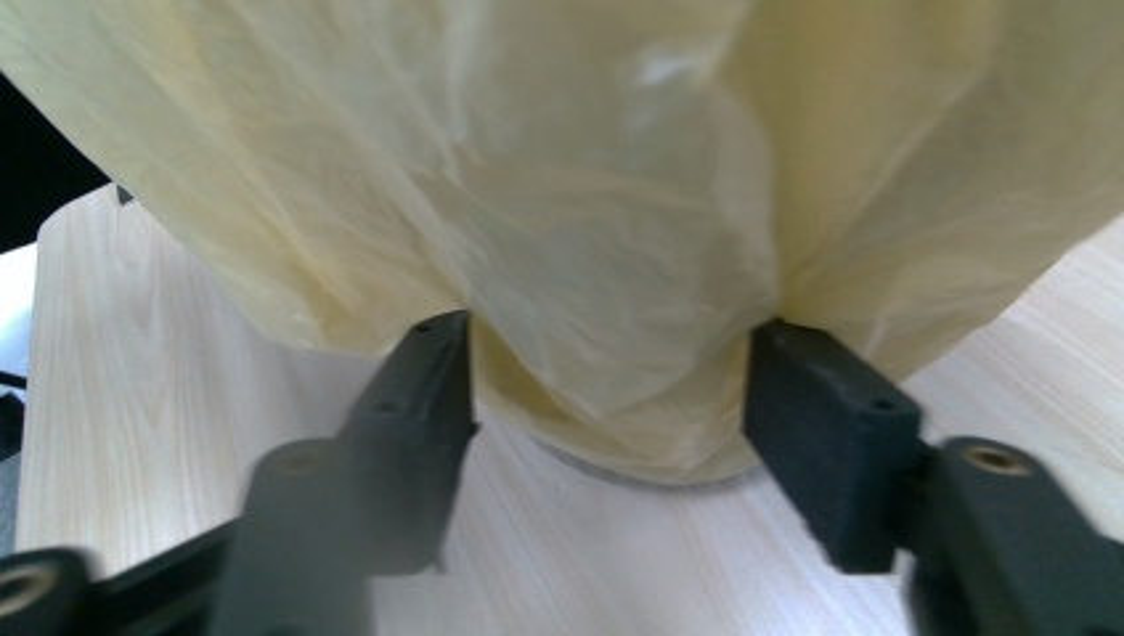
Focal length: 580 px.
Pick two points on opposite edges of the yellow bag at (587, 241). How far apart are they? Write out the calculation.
True size ~ 15.0 cm
Opposite edges: (181, 241), (1077, 241)
Apparent size = 1077 - 181 = 896 px
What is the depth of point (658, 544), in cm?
21.6
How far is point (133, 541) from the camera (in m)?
0.26
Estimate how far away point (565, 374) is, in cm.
10.7
